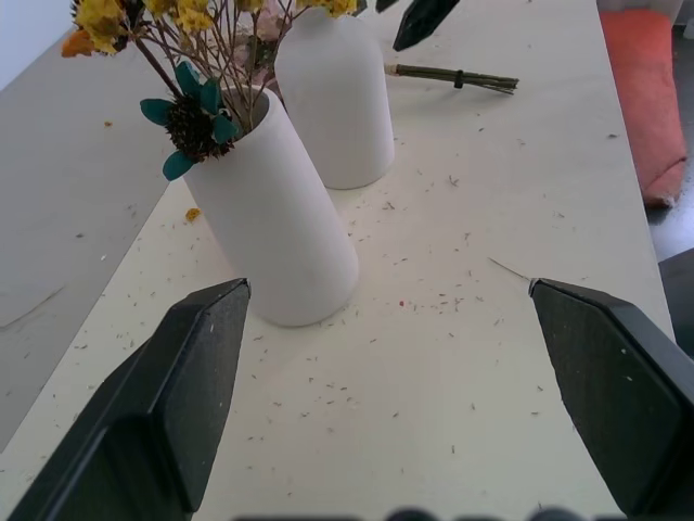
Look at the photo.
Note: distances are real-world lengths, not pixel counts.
Prompt: How far is the point at column 457, row 334 located from the point at column 500, row 332?
Response: About 2.6 centimeters.

Prompt: The point at column 500, row 332 — depth?
Response: 25.9 centimeters from the camera.

Prompt: If you stretched a string from the point at column 245, row 473 straight to the point at column 523, row 436, how long would it be?
Response: Estimated: 15.5 centimeters.

Prompt: Tell me the distance between the point at column 429, row 83 and the point at column 523, row 227.
Response: Roughly 19.9 centimeters.

